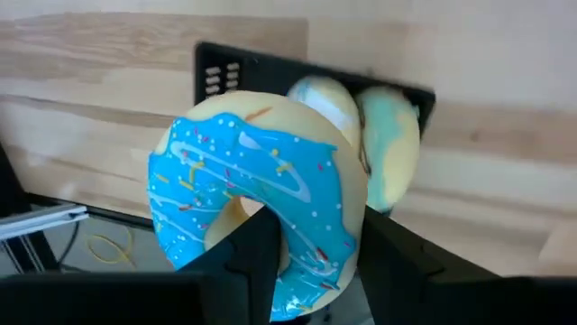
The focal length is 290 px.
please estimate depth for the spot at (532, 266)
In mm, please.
Around 259 millimetres.

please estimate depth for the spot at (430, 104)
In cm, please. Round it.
Around 17 centimetres.

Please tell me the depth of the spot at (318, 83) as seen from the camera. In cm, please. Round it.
Around 19 centimetres.

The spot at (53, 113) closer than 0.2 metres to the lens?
No.

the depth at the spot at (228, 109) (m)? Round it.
Around 0.09 metres.

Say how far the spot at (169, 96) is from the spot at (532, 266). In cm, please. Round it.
Around 37 centimetres.

